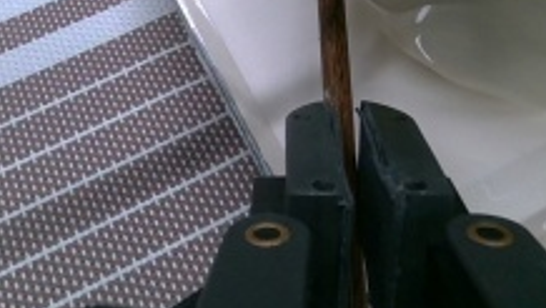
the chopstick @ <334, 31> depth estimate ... 0.123 m.
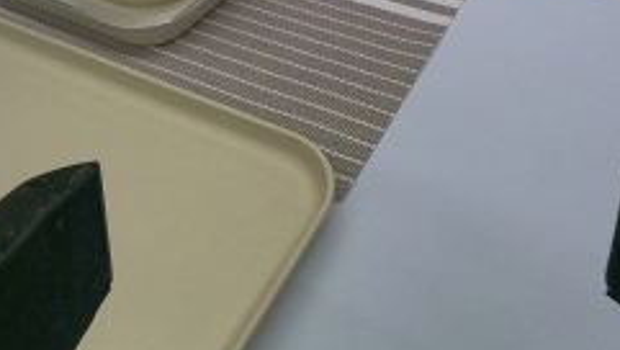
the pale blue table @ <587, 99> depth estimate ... 0.299 m.
